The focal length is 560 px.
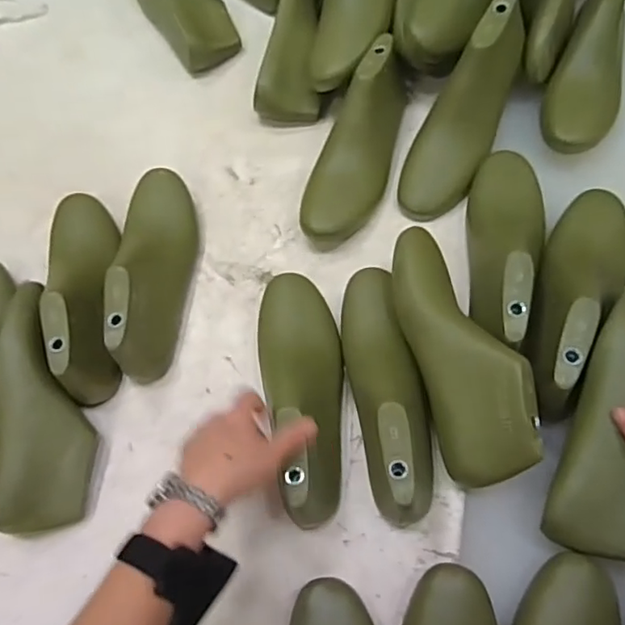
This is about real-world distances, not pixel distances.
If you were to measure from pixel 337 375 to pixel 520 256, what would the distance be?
207 mm

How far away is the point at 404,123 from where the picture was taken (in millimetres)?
727

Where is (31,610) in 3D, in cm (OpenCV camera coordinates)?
(-28.9, 30.6, 55.2)

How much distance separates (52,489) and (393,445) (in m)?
0.346

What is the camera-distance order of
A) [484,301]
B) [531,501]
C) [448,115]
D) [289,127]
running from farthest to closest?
1. [289,127]
2. [448,115]
3. [484,301]
4. [531,501]

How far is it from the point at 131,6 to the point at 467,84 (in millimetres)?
538

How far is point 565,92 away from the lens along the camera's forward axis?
675 mm

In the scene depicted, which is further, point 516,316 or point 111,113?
point 111,113

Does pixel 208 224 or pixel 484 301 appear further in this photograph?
pixel 208 224

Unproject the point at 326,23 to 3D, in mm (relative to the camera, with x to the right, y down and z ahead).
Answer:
(17, -352, 724)

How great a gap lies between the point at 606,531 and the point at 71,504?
498 millimetres

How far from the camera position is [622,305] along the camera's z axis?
499 mm

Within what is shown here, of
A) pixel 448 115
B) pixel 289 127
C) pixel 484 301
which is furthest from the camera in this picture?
pixel 289 127

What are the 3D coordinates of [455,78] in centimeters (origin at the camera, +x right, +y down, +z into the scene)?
(15.6, -25.4, 64.2)

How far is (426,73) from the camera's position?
0.759m

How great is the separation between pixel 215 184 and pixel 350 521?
445mm

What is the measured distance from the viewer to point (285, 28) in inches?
28.76

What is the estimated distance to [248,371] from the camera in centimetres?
61.3

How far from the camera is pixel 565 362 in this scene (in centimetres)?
48.8

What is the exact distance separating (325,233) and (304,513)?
0.318 meters

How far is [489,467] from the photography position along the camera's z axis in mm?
481

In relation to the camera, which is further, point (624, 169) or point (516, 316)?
point (624, 169)

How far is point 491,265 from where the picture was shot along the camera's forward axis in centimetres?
59.8
